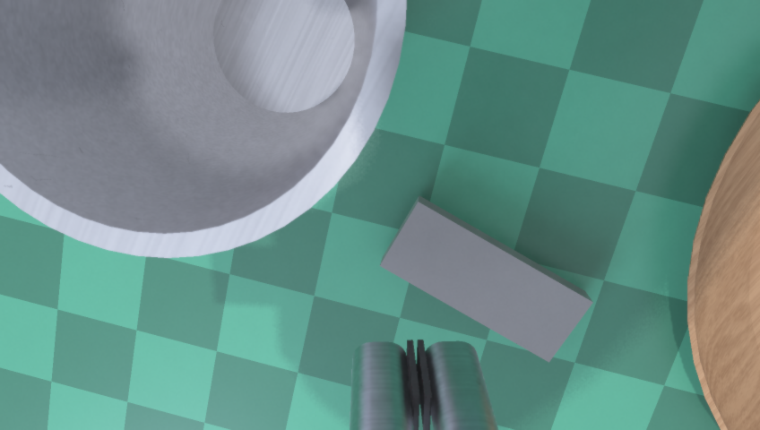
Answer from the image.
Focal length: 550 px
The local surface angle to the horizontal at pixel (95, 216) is 82°.
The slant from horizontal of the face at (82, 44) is 80°.
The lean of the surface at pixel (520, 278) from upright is 90°.
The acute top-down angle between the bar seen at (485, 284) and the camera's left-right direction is 29°.
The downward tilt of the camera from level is 75°.
